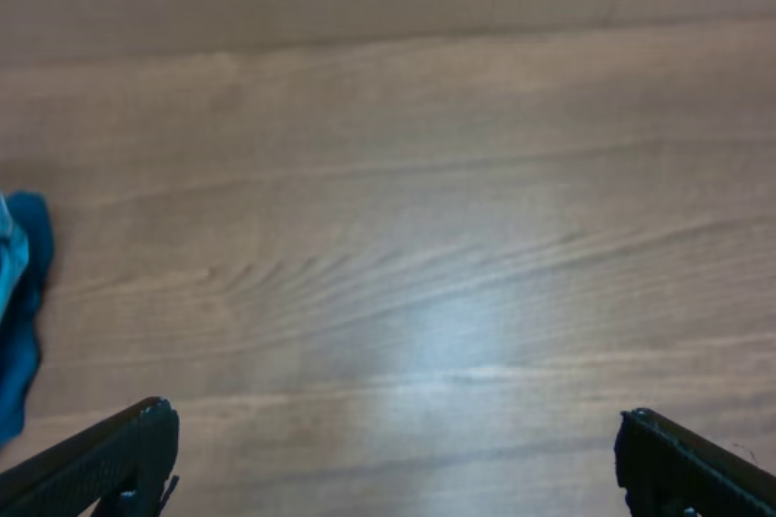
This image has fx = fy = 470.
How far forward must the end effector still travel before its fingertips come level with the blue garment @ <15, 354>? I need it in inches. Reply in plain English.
Only counting the approach direction, the blue garment @ <15, 354> is forward of the fingertip plane by 9.7 inches.

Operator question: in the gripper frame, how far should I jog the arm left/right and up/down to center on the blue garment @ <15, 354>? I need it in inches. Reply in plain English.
In the gripper's own frame, pointing the fingers straight at the blue garment @ <15, 354> calls for a shift of 13.0 inches to the left and 6.8 inches down.

